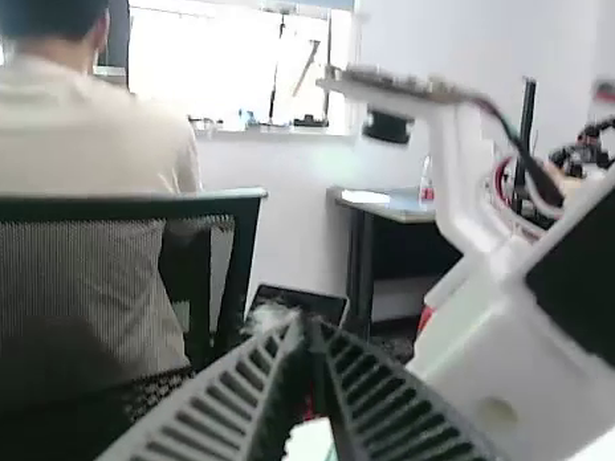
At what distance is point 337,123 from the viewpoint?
9.258ft

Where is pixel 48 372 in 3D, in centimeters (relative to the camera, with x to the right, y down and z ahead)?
(-32.8, 18.0, 79.1)

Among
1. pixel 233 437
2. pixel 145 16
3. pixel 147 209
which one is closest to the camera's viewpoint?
pixel 233 437

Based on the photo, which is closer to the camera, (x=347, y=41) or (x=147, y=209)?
(x=147, y=209)

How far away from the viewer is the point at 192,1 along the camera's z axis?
2.526m

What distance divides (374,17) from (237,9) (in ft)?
2.211

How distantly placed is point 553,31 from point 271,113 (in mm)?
1676

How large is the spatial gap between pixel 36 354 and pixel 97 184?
0.813ft

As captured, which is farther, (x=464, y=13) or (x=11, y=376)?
(x=464, y=13)

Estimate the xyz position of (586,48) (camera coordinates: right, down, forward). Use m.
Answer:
(1.560, -1.019, 3.246)

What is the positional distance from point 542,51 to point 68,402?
3095 mm

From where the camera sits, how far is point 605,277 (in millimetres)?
183

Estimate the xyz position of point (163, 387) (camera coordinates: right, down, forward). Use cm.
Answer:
(-19.3, 21.2, 83.2)

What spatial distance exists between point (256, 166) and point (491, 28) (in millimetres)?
1475

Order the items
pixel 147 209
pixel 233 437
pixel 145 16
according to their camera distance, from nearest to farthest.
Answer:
pixel 233 437 → pixel 147 209 → pixel 145 16

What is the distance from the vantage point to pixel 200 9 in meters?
2.541

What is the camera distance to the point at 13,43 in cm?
92.0

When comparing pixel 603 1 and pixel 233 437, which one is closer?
pixel 233 437

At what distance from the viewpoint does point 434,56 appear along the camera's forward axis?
9.803 feet

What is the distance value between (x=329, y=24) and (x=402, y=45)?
40.8 cm

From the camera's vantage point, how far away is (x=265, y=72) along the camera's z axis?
8.804ft

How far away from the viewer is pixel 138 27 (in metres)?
2.470

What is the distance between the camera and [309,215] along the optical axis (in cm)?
279.6
